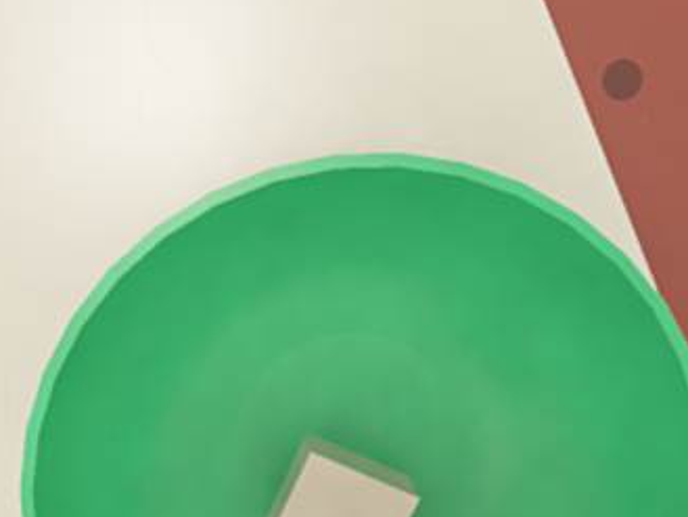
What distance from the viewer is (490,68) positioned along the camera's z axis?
26.1 cm

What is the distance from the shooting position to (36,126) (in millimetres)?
252

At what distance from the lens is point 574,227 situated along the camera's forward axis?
0.22 meters

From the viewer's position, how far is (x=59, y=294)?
0.26 metres

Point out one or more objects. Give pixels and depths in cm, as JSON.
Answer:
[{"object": "bowl", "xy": [408, 375], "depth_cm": 26.4}, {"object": "block", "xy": [339, 513], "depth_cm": 24.8}]

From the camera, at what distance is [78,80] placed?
25.1cm
